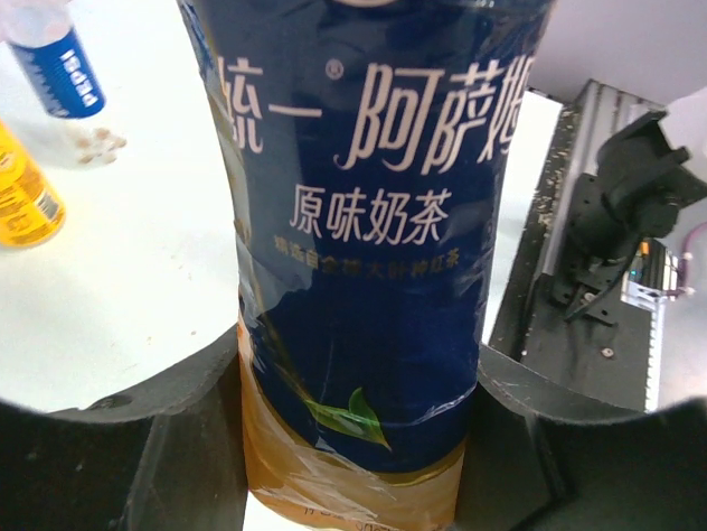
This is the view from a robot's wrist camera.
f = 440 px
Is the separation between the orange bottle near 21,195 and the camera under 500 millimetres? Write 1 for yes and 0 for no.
1
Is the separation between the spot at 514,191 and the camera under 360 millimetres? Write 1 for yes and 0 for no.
0
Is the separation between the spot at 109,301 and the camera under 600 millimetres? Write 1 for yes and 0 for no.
1
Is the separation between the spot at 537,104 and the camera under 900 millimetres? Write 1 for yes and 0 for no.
1
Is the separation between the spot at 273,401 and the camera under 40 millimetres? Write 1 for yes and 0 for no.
0
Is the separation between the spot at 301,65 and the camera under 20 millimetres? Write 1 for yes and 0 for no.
0
